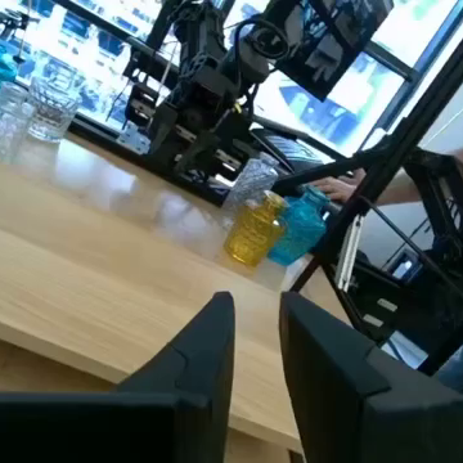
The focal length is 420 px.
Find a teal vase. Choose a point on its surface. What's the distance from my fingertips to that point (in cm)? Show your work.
Where the fingertips would meet: pixel (254, 309), depth ≈ 11.0 cm
Teal vase: pixel (302, 217), depth ≈ 64.1 cm
Ahead = object depth - fingertip depth = 64.1 - 11.0 = 53.1 cm
Right of the fingertips ≈ 12.4 cm
Down from the fingertips ≈ -4.7 cm
Straight-line distance = √(ahead² + right² + down²) = √(53.1² + 12.4² + (-4.7)²) = 54.7 cm
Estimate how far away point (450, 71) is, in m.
0.674
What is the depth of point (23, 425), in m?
0.036
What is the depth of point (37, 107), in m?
0.604
